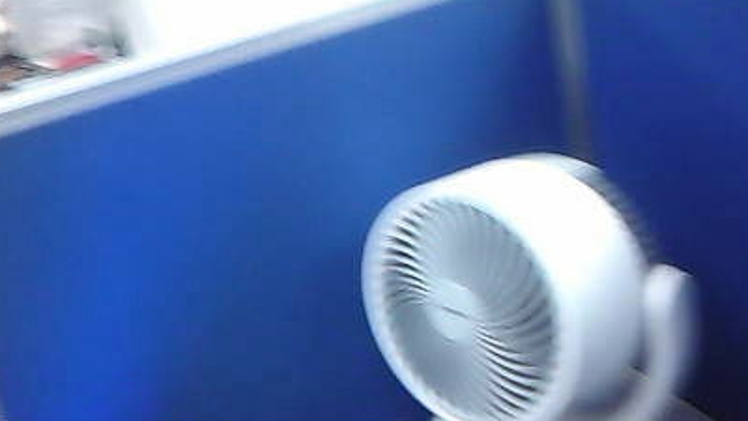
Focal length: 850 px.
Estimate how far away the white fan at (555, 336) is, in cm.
65.8
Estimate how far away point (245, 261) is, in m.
0.740
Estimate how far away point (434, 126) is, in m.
0.793
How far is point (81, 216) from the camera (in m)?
0.678
